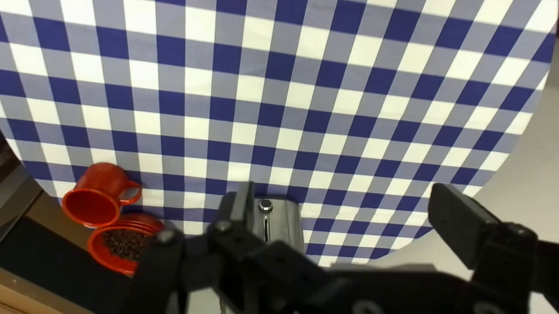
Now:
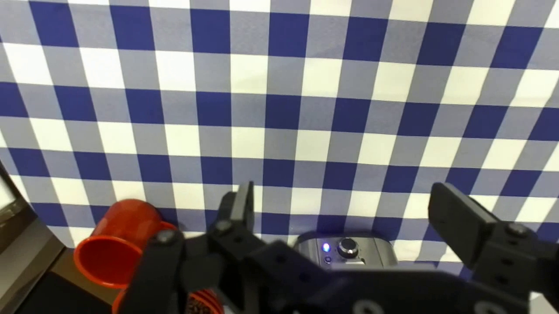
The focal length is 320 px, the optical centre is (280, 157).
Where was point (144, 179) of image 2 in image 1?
[116, 149]
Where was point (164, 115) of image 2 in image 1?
[134, 104]
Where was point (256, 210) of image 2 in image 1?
[202, 176]
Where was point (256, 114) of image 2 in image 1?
[203, 109]
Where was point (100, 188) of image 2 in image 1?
[81, 153]
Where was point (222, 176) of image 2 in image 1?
[177, 151]
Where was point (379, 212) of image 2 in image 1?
[291, 182]
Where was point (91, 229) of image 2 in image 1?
[73, 183]
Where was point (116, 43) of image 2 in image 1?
[100, 52]
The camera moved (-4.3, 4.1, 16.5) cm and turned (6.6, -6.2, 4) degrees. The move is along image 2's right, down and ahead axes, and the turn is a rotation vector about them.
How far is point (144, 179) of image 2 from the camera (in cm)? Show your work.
Same point in image 1: (116, 149)
Lens distortion: small
Without the rotation = (116, 149) rotated by (-6.6, 6.2, -4) degrees = (158, 195)
Disparity in y = 195 - 179 = 16 px
Pixels from centre = 195 - 157 = 38 px
Depth = (focal length · move down - pixels from centre · move ahead) / disparity = (320 · 4.1 - 38 · 16.5) / 16 = (1312 - 627) / 16 = 685 / 16 = 42.8 cm
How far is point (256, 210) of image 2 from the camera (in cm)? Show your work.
Same point in image 1: (202, 176)
Lens distortion: small
Without the rotation = (202, 176) rotated by (-6.6, 6.2, -4) degrees = (240, 217)
Disparity in x = 240 - 256 = -16 px
Pixels from centre = 240 - 280 = -40 px
Depth = (focal length · move right - pixels from centre · move ahead) / disparity = (320 · (-4.3) - (-40) · 16.5) / (-16) = (-1376 - (-660)) / (-16) = -716 / (-16) = 44.8 cm
